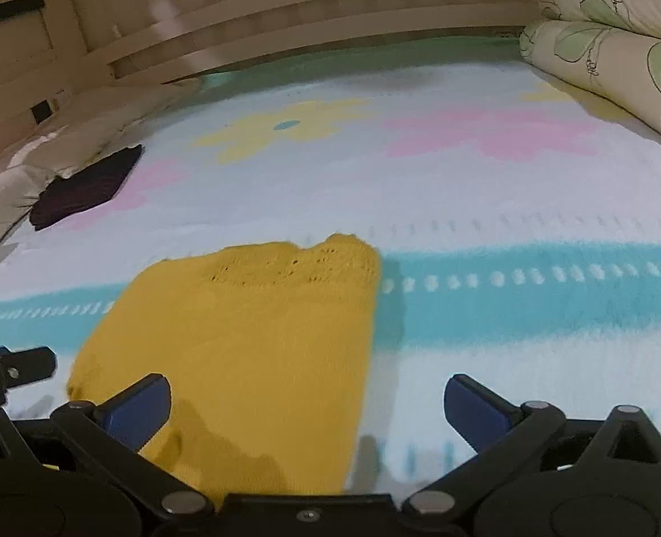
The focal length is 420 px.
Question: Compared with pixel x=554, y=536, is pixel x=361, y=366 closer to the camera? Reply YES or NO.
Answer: NO.

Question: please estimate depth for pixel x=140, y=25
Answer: Approximately 112.8 centimetres.

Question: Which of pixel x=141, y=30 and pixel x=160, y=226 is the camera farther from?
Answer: Pixel x=141, y=30.

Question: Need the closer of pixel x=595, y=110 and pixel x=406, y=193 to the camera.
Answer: Pixel x=406, y=193.

